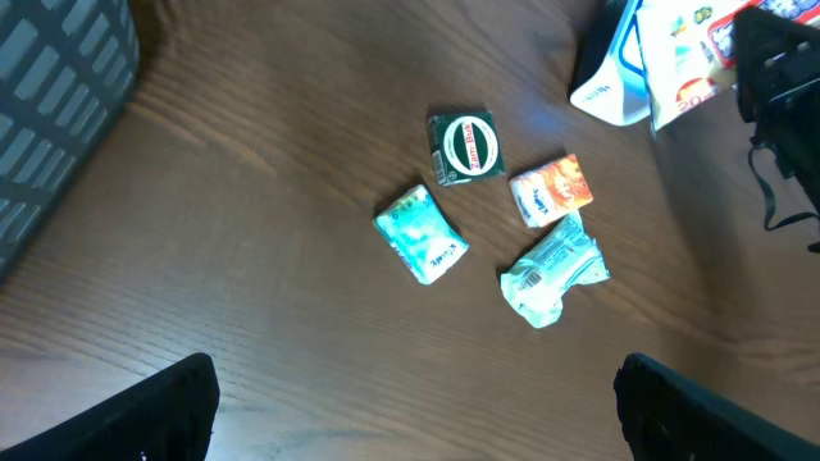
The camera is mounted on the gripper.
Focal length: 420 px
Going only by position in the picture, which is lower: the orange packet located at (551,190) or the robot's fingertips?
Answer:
The robot's fingertips
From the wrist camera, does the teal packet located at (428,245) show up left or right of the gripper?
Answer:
Right
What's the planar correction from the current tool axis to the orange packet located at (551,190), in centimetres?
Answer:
13.7 centimetres right, 7.2 centimetres down
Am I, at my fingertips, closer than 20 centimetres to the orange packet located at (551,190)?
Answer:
No
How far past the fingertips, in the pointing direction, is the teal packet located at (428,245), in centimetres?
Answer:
24.7 centimetres
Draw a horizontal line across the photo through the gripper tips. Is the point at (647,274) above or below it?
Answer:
Above
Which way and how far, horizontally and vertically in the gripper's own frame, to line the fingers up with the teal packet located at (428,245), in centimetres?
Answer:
1.4 centimetres right, 9.7 centimetres down
